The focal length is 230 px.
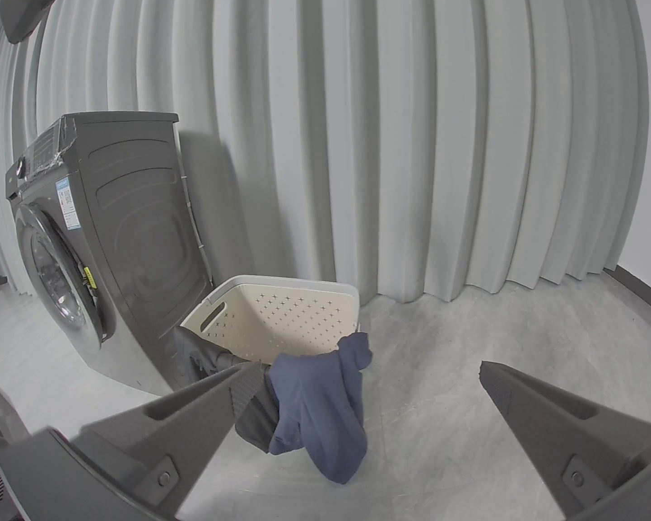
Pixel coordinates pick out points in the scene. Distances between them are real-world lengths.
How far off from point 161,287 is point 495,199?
120.6cm

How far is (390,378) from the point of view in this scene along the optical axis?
681 mm

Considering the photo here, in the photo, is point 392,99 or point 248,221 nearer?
point 392,99

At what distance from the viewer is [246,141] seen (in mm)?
752

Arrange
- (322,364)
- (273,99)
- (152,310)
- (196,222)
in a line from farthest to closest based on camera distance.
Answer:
1. (196,222)
2. (273,99)
3. (152,310)
4. (322,364)

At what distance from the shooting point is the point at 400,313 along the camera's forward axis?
947 mm

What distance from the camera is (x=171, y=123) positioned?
615 mm

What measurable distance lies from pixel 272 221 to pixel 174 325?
1.659 feet

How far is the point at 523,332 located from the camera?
2.315 feet

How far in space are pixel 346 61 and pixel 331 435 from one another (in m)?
0.964

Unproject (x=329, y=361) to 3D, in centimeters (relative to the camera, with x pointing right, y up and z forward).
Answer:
(0.4, -15.9, 35.7)

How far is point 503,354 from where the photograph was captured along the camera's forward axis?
0.650 m

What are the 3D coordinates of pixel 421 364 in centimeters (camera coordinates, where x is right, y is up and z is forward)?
(30.8, -35.1, 70.4)

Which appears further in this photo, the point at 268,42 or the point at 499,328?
the point at 499,328

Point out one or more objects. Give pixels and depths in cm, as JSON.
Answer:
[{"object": "basket", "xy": [285, 290], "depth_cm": 63.0}, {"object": "navy garment", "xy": [321, 406], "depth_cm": 35.2}]

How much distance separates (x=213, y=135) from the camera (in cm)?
78.8

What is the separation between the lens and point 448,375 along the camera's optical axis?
0.642 metres

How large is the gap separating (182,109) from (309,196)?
0.574 meters
